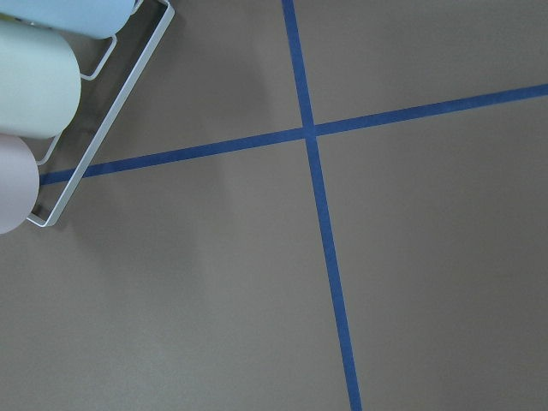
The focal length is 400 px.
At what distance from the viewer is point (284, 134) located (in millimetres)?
351

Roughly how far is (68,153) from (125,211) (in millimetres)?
73

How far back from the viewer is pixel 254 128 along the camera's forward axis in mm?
352

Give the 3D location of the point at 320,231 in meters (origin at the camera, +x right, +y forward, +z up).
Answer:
(0.041, 0.353, -0.021)

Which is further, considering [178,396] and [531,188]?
[178,396]

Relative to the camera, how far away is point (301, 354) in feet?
1.178

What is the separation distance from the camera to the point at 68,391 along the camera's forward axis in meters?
0.371

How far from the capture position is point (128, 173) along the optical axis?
35.9 cm

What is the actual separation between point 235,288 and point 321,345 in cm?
9.3

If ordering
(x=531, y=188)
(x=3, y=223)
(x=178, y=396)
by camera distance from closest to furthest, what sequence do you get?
(x=3, y=223) → (x=531, y=188) → (x=178, y=396)

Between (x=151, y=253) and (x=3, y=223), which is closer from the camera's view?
(x=3, y=223)

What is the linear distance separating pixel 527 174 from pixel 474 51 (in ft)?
0.377

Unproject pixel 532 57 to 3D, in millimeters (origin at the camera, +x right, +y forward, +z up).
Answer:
(220, 338, 128)

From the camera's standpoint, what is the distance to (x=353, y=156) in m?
0.349

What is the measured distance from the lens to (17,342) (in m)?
0.372

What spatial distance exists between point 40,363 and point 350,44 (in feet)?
1.332

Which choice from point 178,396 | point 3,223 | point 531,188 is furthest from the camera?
point 178,396

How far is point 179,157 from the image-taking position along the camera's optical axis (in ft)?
1.170

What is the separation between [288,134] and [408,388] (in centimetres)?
25.0

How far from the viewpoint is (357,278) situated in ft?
1.161

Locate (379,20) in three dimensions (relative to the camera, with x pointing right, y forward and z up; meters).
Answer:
(0.091, 0.343, 0.161)

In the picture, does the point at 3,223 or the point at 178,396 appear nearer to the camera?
the point at 3,223

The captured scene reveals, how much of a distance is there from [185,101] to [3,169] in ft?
0.506
